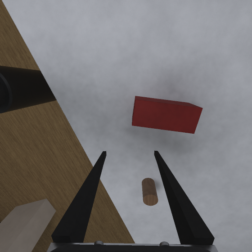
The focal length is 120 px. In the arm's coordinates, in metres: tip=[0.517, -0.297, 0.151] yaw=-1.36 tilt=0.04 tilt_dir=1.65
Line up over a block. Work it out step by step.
Block: pixel (165, 115)
Spot straight below the gripper: (131, 131)
Gap right in the picture: about 0.053 m
Gap up in the picture: about 0.049 m
Picture right, in the arm's axes = (cos(yaw), sin(yaw)) = (cos(-1.36), sin(-1.36)) = (0.209, -0.978)
Picture up, in the arm's axes = (-sin(yaw), cos(yaw)) = (0.978, 0.209)
Move = gap right * picture right + gap up * picture up = 0.053 * (0.209, -0.978) + 0.049 * (0.978, 0.209) = (0.059, -0.042) m
Goal = tip + move = (0.517, -0.297) + (0.059, -0.042) = (0.576, -0.339) m
Distance to move = sqrt(0.059^2 + (-0.042)^2) = 0.072 m
Lined up to begin with (within 0.02 m)? 0.072 >= 0.02, so no
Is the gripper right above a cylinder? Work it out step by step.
Cylinder: pixel (149, 192)
Spot straight below the gripper: (131, 131)
Gap right in the picture: about 0.038 m
Gap up in the picture: about -0.119 m
Picture right, in the arm's axes = (cos(yaw), sin(yaw)) = (cos(-1.36), sin(-1.36)) = (0.209, -0.978)
Picture up, in the arm's axes = (-sin(yaw), cos(yaw)) = (0.978, 0.209)
Move = gap right * picture right + gap up * picture up = 0.038 * (0.209, -0.978) + (-0.119) * (0.978, 0.209) = (-0.108, -0.062) m
Goal = tip + move = (0.517, -0.297) + (-0.108, -0.062) = (0.409, -0.359) m
Distance to move = sqrt((-0.108)^2 + (-0.062)^2) = 0.125 m
Lined up (within 0.02 m)? 0.125 >= 0.02, so no
